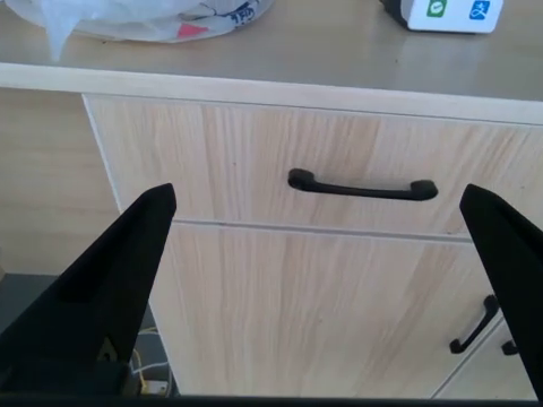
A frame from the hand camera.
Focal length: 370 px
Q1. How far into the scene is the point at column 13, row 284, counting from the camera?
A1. Maybe 1252 millimeters.

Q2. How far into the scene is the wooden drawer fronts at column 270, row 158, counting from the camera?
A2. Maybe 304 millimeters.

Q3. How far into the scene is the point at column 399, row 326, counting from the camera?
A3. Maybe 476 millimeters.

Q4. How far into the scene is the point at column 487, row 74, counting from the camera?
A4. Maybe 295 millimeters.

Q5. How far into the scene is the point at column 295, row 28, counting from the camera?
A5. Maybe 354 millimeters.

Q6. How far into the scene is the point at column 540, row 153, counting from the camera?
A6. Maybe 287 millimeters.

